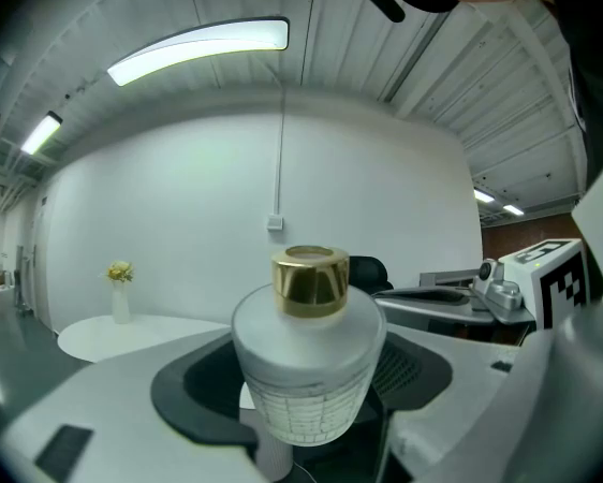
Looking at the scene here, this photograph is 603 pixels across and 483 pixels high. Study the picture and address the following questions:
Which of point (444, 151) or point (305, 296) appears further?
point (444, 151)

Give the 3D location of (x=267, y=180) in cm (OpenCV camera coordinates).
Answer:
(-21.2, -38.0, 97.5)

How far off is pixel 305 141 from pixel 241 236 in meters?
0.77

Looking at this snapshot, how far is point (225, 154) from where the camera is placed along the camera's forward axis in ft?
3.17

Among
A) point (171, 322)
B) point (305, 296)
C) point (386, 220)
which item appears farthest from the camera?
point (386, 220)

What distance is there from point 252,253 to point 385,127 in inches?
56.88

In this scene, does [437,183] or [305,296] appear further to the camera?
[437,183]

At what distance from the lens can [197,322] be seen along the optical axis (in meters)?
0.81

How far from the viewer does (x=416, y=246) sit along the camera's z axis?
103.4cm

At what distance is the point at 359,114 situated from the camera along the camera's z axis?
3.616 ft

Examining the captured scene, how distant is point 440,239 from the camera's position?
3.489 ft

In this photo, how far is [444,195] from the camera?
1109mm

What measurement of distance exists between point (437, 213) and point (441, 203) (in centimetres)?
12.0

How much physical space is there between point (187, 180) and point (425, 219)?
1.73 meters

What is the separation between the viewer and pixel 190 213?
35.82 inches

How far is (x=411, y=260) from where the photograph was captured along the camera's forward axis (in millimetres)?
1020

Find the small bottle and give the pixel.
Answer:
(305,362)

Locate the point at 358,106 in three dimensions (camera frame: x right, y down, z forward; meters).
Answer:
(0.473, -1.156, 1.114)
